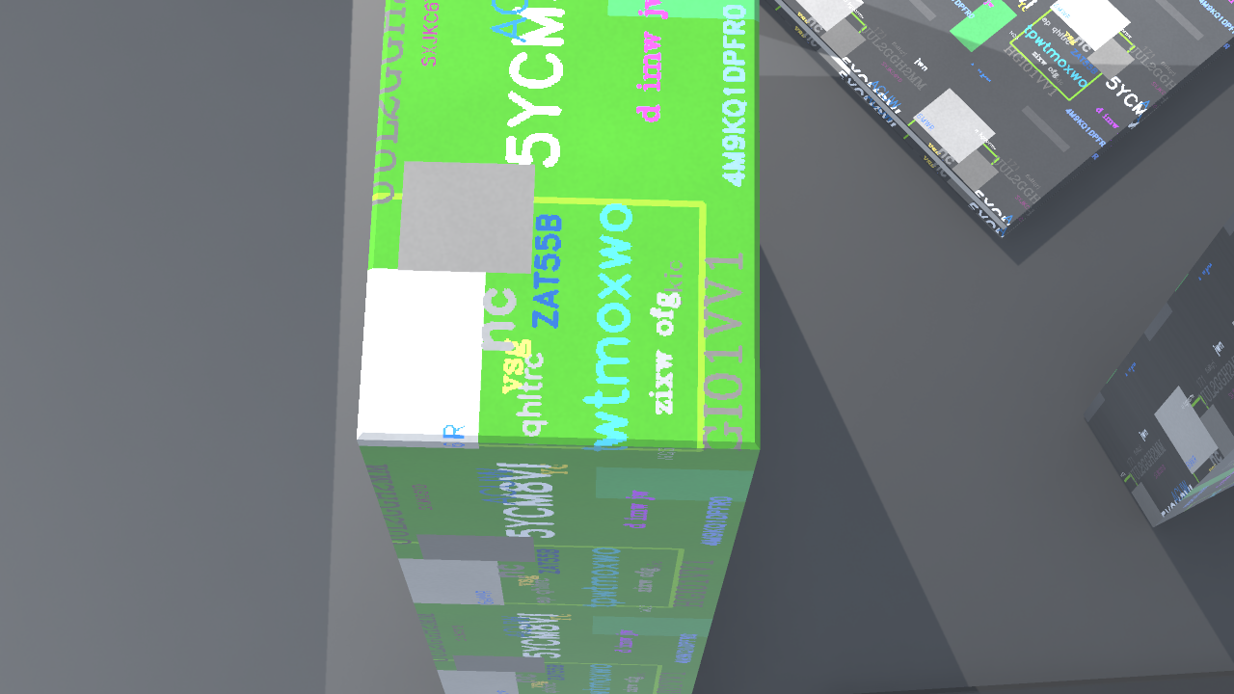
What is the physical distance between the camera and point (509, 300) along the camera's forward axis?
0.290 metres

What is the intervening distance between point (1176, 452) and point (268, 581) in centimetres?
24.6

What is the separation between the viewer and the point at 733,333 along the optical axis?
0.948ft

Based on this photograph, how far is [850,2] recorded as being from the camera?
24.49 inches

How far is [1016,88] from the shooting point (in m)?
0.613

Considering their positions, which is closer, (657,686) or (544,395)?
(544,395)

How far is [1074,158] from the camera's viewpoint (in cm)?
60.6

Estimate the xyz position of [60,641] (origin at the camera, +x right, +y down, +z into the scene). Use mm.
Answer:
(-151, 80, 563)

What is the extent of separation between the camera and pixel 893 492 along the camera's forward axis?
0.581 m

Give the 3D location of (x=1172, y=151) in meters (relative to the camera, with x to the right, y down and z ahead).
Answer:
(0.166, -0.058, 0.618)

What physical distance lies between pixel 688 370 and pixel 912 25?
1.167 ft

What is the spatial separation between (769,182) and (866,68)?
44 mm

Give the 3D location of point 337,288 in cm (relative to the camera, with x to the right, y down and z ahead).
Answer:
(-8.1, -1.7, 59.9)

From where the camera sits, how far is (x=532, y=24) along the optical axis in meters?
0.305

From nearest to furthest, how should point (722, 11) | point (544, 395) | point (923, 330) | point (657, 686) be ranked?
point (544, 395), point (722, 11), point (657, 686), point (923, 330)

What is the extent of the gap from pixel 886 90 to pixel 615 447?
349mm

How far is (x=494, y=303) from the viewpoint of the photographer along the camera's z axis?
29.0 centimetres

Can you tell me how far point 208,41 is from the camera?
2.051 ft

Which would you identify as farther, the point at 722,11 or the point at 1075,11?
the point at 1075,11

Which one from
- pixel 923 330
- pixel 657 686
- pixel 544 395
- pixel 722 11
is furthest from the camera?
pixel 923 330

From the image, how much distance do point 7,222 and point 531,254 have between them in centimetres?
35.4

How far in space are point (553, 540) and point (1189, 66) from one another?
354mm

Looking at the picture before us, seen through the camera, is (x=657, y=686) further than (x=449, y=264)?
Yes
